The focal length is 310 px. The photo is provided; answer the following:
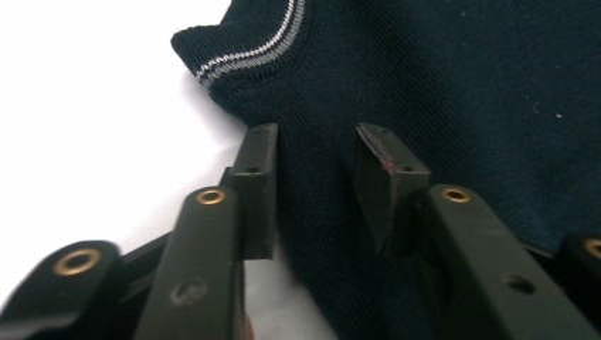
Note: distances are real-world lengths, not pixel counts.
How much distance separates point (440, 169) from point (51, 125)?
155 mm

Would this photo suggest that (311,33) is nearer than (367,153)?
No

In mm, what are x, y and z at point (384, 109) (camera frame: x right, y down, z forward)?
(36, -26, 133)

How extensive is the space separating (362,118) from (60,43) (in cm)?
13.2

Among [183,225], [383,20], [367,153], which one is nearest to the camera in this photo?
[183,225]

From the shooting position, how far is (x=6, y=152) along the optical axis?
10.7cm

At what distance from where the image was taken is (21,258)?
0.318ft

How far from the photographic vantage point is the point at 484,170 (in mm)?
129

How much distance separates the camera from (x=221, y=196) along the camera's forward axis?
0.242 feet

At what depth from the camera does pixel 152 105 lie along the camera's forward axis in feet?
0.405

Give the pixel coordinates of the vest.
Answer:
(459, 85)

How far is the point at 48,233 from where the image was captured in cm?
10.1

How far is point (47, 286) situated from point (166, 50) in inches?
4.36

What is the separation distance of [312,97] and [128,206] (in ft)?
0.262

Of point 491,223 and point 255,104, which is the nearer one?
point 491,223

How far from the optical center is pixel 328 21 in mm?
139

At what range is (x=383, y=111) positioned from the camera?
0.435 ft

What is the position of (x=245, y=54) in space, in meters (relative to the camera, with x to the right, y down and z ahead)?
(-0.021, -0.045, 0.120)
